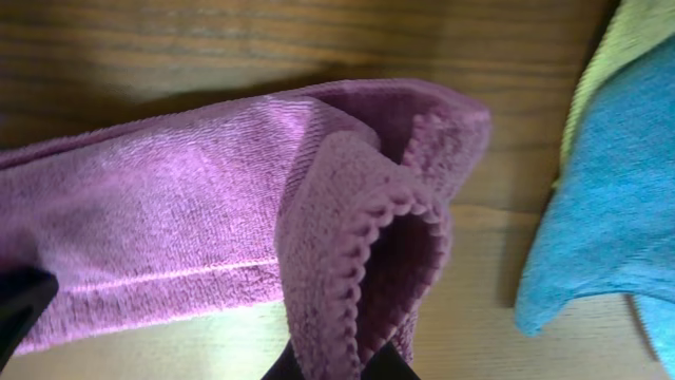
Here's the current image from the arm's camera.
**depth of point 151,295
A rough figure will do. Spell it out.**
eighteen centimetres

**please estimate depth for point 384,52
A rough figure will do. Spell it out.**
fourteen centimetres

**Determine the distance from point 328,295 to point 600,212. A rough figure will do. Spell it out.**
fifteen centimetres

